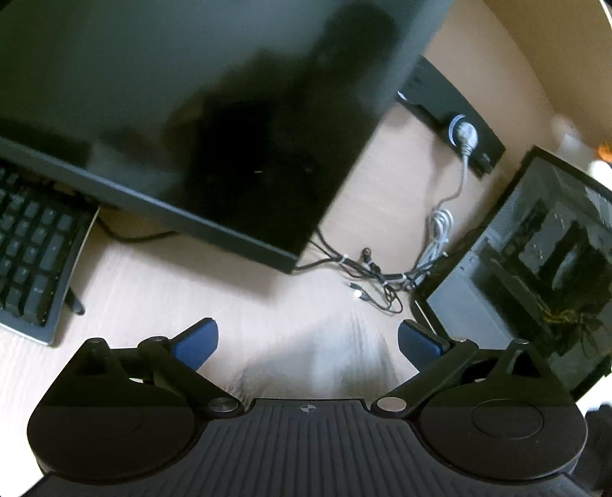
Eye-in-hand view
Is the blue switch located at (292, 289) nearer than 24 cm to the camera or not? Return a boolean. No blue switch in this image.
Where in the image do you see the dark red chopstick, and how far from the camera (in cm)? Can't see any dark red chopstick.
